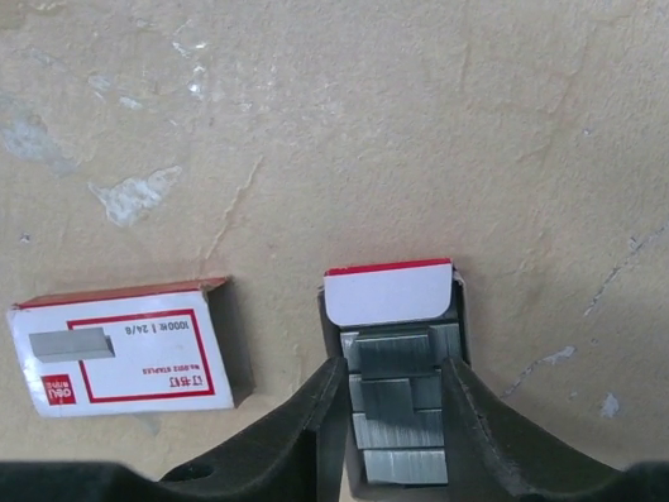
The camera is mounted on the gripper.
Measured against the claw, the red-and-white box at [127, 350] lies left.
The remaining forward travel before the fingers are even with the red-and-white box at [127, 350] is 0.011m.
